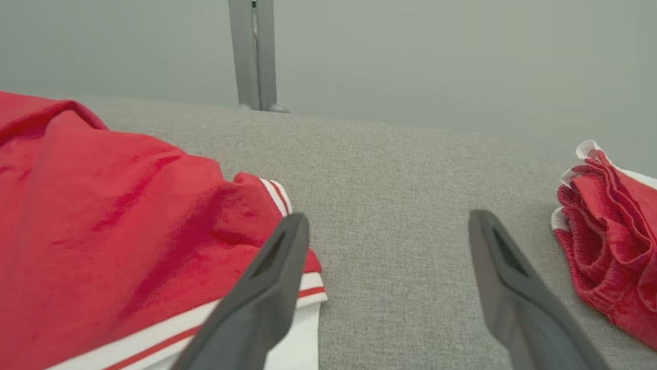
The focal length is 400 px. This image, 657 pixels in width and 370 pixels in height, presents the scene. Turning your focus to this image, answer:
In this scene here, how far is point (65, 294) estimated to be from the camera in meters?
0.199

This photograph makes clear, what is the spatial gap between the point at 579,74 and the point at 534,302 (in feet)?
2.562

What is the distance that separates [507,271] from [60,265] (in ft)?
0.686

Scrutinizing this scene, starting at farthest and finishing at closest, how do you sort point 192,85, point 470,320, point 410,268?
point 192,85, point 410,268, point 470,320

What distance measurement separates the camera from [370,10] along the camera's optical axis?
693 mm

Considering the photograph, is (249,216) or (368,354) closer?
(368,354)

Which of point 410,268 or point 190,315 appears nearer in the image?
point 190,315

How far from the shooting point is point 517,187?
0.345 metres

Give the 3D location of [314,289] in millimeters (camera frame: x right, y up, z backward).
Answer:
(-7, -57, -222)

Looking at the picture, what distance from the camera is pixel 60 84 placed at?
2.734 feet

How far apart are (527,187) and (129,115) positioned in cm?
39.8

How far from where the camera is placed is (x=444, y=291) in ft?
0.792

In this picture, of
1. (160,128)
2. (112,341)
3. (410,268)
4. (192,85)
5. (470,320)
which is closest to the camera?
(112,341)

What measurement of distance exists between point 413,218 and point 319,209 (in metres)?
0.070

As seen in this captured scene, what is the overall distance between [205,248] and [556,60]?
0.708 m

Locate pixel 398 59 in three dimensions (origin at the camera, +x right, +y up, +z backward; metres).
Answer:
(0.128, 0.227, -0.730)

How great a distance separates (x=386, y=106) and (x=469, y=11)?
0.731 ft

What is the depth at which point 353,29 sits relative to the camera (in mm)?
715

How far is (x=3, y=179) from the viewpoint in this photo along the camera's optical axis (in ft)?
0.892

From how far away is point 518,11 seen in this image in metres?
0.653

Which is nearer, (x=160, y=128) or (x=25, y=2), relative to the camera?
(x=160, y=128)

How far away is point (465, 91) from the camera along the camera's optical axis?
74.3 centimetres

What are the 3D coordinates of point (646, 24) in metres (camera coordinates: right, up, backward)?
(0.539, 0.274, -0.626)
